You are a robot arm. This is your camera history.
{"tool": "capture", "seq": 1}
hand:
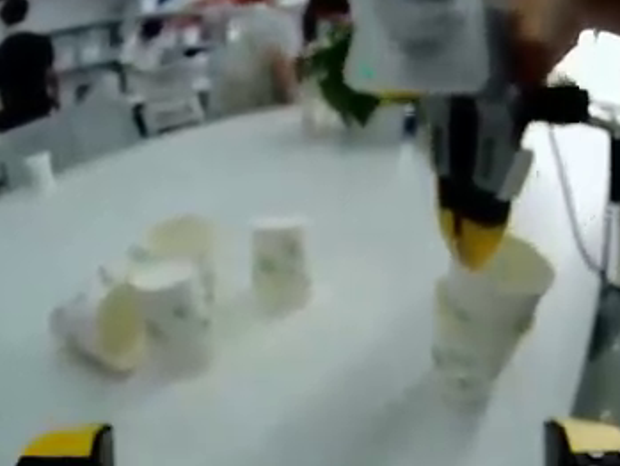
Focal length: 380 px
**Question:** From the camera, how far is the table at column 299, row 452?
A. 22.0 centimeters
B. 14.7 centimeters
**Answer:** A

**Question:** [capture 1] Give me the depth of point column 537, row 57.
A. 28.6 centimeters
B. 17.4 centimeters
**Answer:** B

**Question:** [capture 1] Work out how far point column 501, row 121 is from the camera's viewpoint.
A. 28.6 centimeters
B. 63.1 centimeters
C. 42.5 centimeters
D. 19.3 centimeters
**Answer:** D

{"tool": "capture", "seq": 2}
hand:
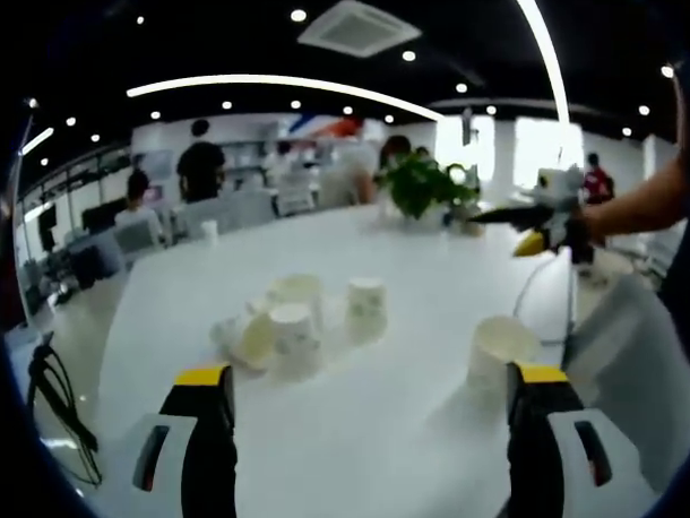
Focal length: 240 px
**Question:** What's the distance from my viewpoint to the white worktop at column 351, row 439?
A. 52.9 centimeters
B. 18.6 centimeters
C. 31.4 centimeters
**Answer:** B

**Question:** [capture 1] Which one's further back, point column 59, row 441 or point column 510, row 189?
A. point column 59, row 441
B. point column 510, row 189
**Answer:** B

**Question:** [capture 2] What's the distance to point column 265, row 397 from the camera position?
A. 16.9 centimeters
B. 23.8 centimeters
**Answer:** B

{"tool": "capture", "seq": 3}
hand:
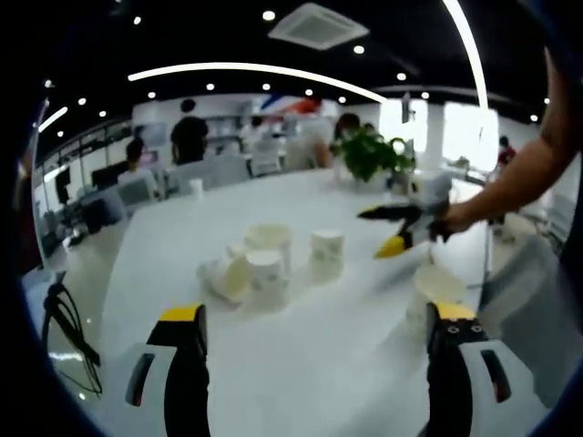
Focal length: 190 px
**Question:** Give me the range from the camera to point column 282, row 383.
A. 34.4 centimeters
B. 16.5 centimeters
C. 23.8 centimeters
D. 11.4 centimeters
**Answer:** B

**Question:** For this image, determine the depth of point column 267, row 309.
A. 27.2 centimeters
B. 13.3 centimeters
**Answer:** A

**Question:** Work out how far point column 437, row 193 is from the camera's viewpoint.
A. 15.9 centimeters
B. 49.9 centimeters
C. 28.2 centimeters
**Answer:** C

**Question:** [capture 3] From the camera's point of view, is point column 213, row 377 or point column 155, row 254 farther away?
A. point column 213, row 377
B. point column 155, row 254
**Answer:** B

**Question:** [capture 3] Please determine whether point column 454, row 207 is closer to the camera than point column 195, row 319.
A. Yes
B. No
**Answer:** B

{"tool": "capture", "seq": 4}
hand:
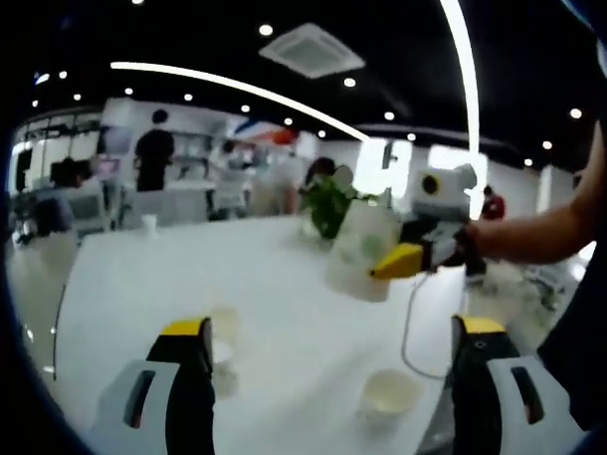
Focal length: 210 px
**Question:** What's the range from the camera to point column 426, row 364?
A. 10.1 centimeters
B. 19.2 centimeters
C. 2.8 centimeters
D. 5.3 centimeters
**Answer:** B

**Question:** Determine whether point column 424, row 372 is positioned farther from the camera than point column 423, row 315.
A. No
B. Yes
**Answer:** A

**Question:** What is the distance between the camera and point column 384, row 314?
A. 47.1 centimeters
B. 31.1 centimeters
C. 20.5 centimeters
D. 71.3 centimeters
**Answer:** B

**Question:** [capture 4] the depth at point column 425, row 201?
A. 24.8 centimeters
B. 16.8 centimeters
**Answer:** A

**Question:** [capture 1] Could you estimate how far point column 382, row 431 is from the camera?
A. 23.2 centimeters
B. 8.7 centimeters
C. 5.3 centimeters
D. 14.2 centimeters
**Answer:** A

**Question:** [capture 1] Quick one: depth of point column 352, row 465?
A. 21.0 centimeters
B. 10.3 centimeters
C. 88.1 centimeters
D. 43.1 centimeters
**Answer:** A

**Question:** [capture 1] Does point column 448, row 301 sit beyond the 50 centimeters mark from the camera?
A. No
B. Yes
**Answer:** A

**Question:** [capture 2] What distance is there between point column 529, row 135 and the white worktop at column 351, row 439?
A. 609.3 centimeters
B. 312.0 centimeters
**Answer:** A

